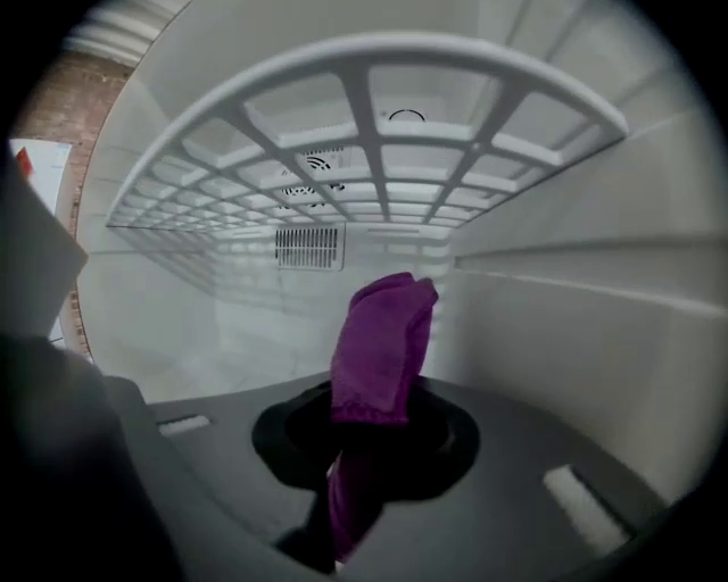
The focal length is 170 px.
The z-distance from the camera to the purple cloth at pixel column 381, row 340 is 3.5 inches.
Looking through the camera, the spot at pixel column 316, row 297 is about 8.0 inches away.
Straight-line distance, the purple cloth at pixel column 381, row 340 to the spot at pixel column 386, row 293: 1.1 inches.
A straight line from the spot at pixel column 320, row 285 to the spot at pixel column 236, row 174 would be 5.9 inches long.
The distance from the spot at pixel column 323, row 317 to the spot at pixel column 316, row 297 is 1.0 inches.
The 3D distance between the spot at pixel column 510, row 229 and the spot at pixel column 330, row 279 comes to 6.8 inches.
